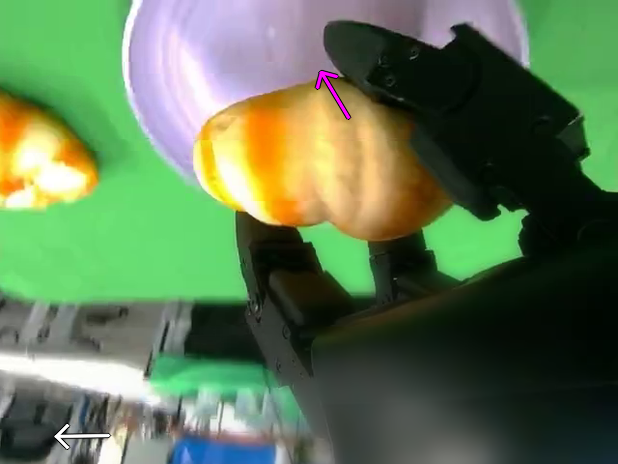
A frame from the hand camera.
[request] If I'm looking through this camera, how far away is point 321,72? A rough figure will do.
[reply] ~20cm
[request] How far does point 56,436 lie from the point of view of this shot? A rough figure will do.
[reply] ~248cm
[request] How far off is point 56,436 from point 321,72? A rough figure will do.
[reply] ~316cm
